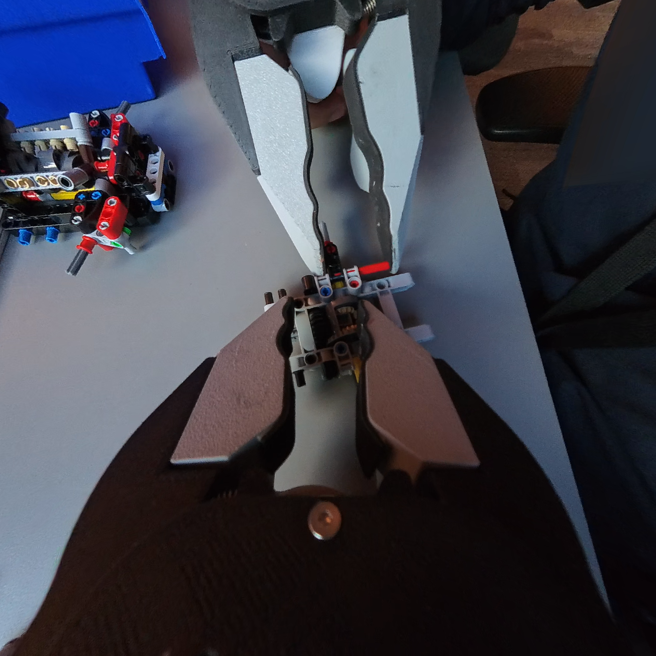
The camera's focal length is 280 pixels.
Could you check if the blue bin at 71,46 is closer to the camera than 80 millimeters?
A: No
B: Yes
A: No
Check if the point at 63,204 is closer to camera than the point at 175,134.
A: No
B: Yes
B: Yes
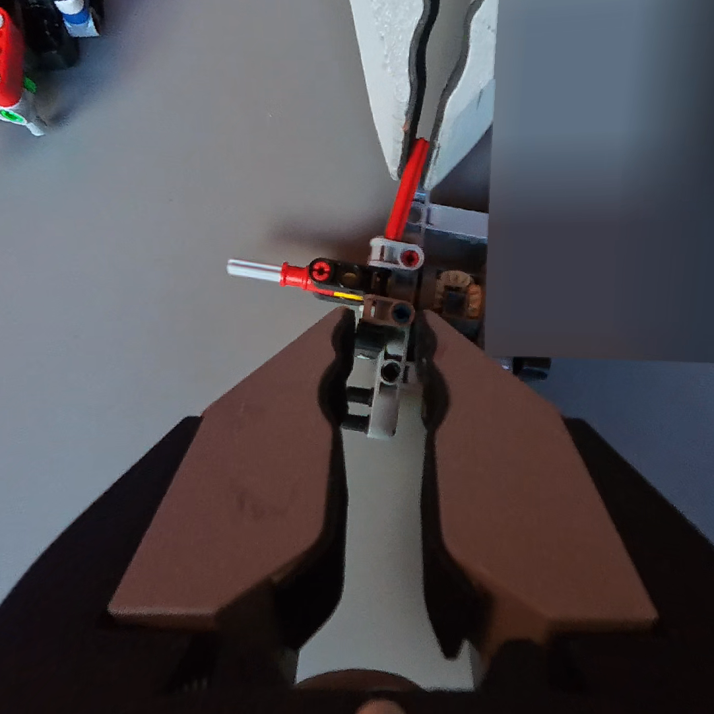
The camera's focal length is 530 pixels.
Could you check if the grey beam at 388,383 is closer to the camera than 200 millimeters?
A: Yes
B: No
A: Yes
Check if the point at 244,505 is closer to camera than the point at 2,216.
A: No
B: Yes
B: Yes
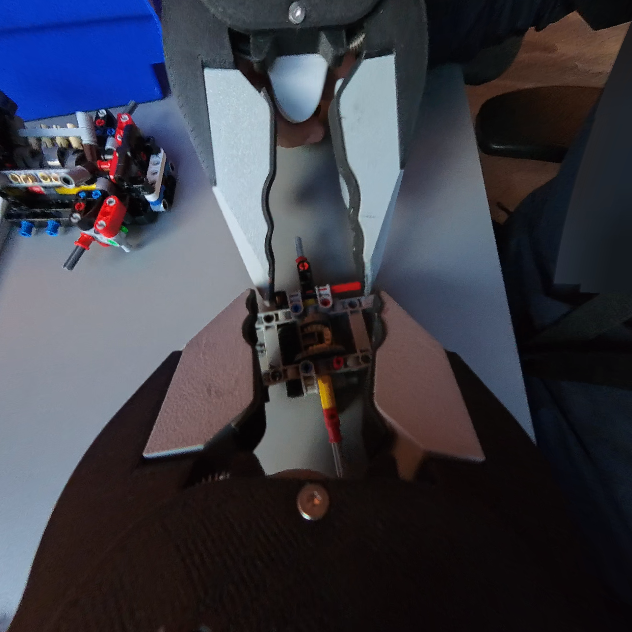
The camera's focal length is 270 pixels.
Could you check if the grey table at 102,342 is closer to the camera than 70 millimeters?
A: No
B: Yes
A: No
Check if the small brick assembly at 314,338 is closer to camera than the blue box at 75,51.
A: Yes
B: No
A: Yes
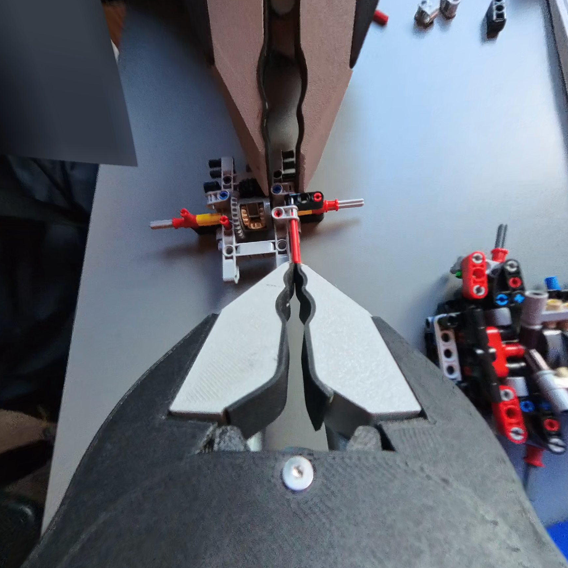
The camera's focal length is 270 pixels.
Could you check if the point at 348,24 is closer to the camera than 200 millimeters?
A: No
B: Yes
B: Yes
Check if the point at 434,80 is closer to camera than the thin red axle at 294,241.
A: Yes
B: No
B: No
